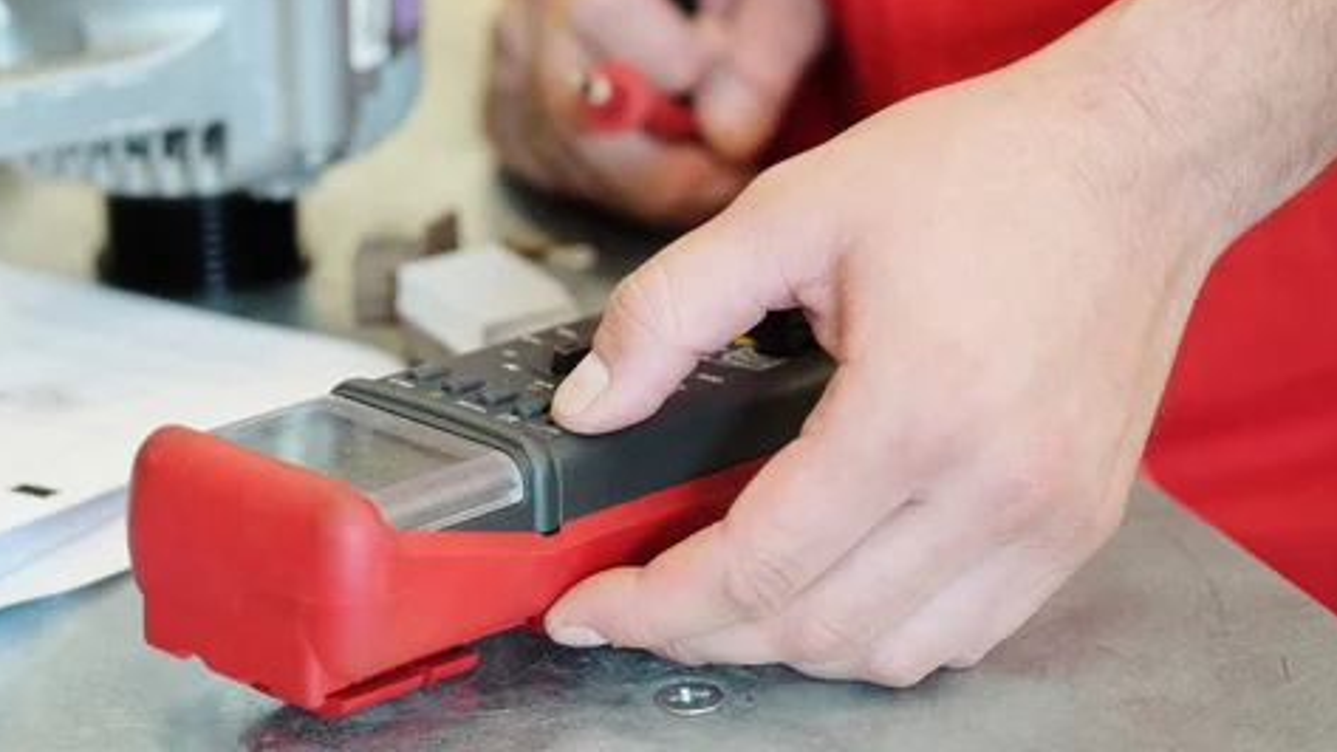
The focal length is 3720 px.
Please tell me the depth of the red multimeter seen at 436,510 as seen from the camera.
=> 783 mm
